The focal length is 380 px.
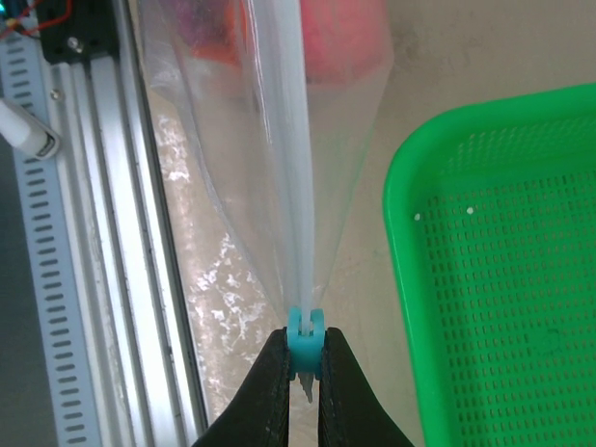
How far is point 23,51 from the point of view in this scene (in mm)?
364

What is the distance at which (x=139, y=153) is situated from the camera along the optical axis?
35.4 cm

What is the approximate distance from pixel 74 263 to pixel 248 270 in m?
0.164

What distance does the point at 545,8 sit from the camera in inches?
13.38

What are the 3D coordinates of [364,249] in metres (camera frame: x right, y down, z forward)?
(0.059, 0.023, 0.339)

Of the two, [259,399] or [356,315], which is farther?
[356,315]

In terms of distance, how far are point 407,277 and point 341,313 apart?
112 mm

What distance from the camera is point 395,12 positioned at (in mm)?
347

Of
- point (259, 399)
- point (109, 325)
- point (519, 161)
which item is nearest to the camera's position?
point (259, 399)

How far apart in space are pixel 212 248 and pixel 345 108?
0.569ft

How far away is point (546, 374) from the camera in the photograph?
1.054 ft

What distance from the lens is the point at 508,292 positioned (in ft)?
1.069

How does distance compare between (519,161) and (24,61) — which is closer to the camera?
(519,161)

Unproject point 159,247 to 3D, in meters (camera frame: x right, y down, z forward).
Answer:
(-0.127, 0.022, 0.349)

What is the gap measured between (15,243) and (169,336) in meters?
0.174

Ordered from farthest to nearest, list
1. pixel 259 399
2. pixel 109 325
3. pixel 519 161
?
pixel 109 325 → pixel 519 161 → pixel 259 399

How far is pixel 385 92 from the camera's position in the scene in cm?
34.5

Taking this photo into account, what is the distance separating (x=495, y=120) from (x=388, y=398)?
0.242 metres

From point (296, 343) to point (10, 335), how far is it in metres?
0.389

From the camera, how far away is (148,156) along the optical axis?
35.4cm

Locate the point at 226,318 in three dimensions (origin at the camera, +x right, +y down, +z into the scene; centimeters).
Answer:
(-6.5, 8.6, 34.3)

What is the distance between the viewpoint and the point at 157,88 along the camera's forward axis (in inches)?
13.86
